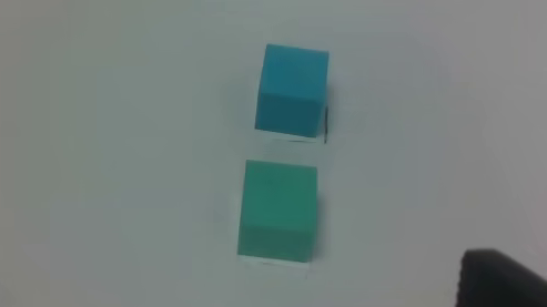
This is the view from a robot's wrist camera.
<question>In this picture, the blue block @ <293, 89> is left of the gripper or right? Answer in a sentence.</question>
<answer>In the photo, the blue block @ <293, 89> is found to the right of the gripper.</answer>
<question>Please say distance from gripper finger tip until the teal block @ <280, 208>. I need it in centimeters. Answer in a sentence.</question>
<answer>The gap between the jaw tips and the teal block @ <280, 208> is about 24.5 cm.</answer>
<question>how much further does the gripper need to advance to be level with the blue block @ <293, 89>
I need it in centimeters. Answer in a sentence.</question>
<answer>Depth-wise, along the approach, the blue block @ <293, 89> lies in front of the fingers by 28.6 cm.</answer>
